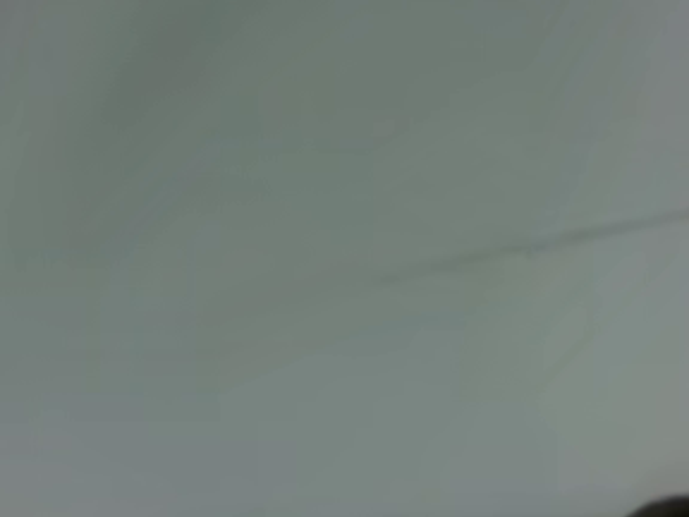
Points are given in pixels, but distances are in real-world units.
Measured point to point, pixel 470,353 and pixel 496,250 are 4.0 centimetres apart.
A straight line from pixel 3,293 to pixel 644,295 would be 39.9 centimetres long.
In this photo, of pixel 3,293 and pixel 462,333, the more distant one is pixel 3,293.
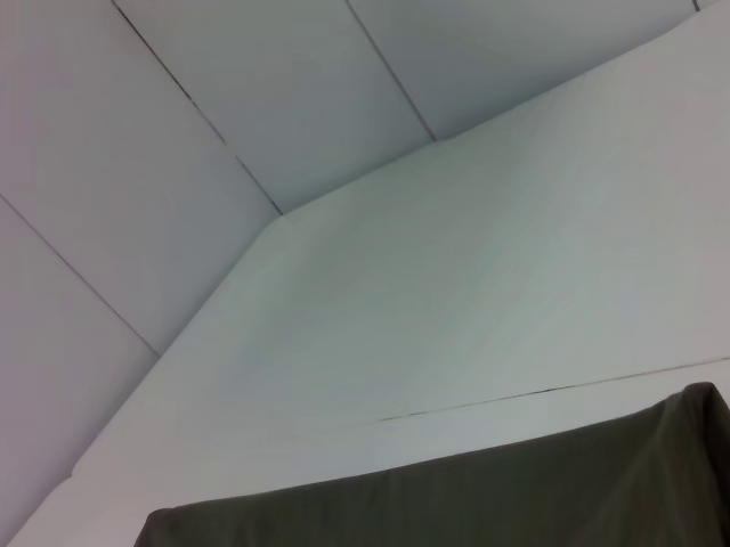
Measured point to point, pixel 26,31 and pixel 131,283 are 40.5 centimetres apart.
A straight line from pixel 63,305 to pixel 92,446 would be 20.4 centimetres long.
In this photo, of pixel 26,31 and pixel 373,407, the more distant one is pixel 26,31.
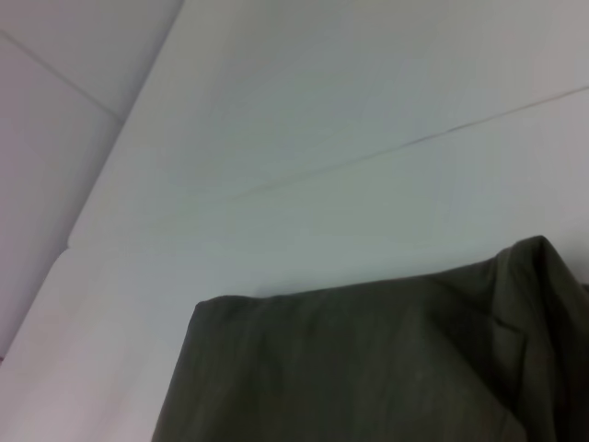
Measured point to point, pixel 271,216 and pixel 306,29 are 25.2 centimetres apart.
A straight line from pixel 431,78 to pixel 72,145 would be 60.4 centimetres long.
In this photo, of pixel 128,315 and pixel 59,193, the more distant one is pixel 59,193.
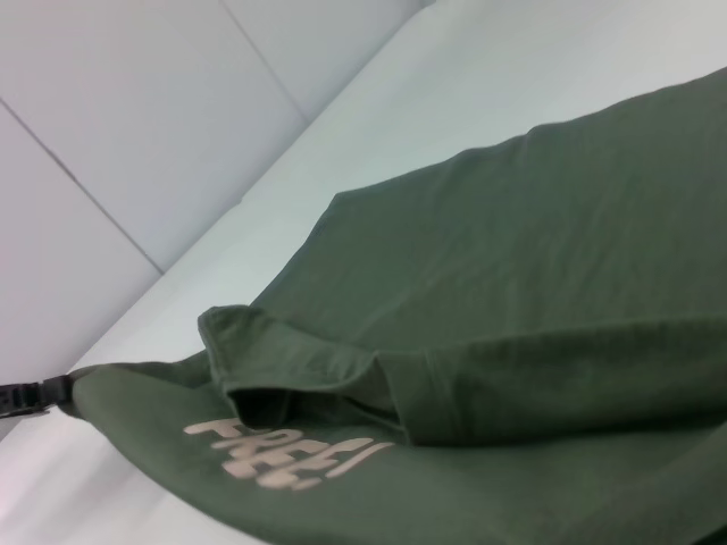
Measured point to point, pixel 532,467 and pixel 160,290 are 75.5 centimetres apart.
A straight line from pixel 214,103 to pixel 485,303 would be 80.7 centimetres long.
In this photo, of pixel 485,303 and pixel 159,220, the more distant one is pixel 159,220.
